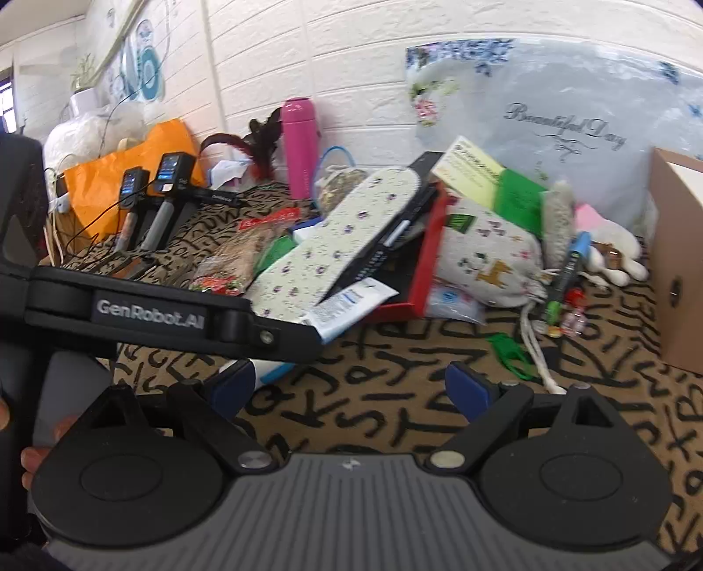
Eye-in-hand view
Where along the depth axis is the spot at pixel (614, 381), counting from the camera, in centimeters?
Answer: 17 centimeters
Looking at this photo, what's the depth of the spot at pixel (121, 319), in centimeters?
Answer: 9 centimeters
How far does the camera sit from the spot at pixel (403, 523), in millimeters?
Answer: 41 millimeters
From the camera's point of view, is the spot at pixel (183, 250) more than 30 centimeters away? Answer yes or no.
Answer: Yes
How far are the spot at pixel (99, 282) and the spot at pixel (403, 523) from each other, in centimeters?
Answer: 10 centimeters
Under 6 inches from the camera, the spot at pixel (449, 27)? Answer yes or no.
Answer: No
